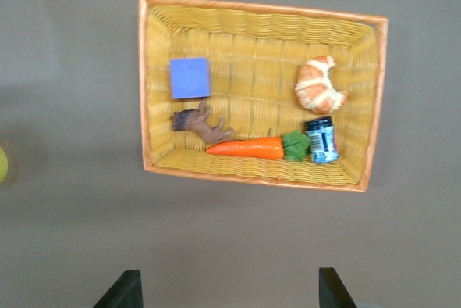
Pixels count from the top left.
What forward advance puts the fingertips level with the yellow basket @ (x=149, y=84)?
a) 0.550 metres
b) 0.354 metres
b)

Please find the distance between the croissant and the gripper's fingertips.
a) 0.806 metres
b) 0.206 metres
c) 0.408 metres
c)

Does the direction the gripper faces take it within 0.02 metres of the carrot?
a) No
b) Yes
a)

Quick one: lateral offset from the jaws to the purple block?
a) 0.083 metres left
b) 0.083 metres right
a)

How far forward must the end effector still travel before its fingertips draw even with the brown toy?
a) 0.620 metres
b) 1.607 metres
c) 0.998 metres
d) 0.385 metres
d)

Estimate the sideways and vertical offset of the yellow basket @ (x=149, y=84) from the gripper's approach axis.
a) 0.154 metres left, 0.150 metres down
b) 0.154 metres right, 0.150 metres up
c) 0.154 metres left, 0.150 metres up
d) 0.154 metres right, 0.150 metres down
c)

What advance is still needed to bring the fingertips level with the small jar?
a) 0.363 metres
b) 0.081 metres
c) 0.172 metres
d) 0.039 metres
a)

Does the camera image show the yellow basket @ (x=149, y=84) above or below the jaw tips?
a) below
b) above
b)

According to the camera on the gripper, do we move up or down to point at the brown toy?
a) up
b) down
a)

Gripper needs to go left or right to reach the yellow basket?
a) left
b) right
a)

